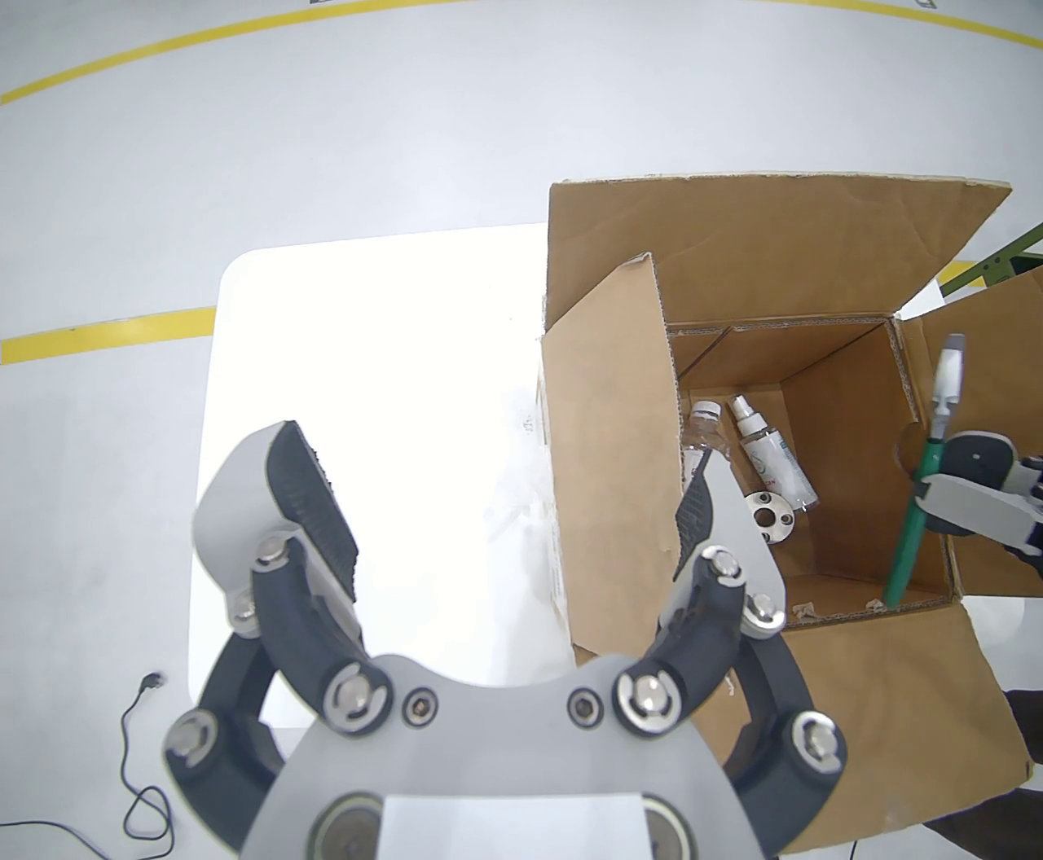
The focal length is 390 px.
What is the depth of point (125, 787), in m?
0.863
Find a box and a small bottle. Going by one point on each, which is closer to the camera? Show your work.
Box: at (686, 287), depth ≈ 27.9 cm
Small bottle: at (766, 446), depth ≈ 41.2 cm
Comparison: 27.9 < 41.2
Closer: box
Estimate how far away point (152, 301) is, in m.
1.179
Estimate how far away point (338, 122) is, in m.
1.335
